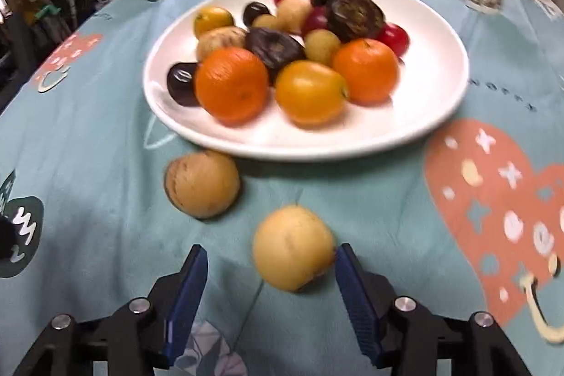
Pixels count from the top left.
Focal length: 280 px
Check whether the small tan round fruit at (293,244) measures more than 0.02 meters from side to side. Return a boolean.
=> True
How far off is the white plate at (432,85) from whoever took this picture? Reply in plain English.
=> Looking through the camera, the white plate at (432,85) is about 0.167 meters away.
